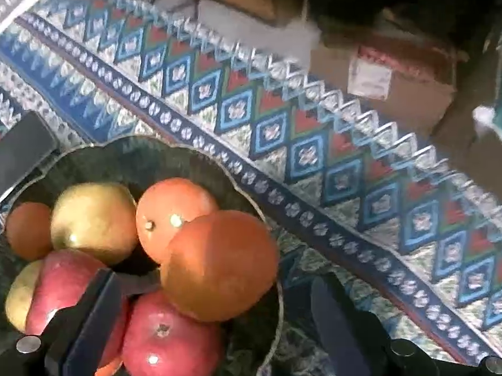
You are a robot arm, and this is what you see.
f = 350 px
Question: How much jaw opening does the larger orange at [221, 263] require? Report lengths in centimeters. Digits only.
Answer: 6.3

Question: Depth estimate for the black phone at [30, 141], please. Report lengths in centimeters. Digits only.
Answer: 33.5

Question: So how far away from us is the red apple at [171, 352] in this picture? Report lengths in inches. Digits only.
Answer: 7.3

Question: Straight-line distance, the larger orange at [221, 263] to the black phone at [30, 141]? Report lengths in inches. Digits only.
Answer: 10.9

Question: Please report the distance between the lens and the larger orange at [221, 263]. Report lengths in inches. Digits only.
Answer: 6.5

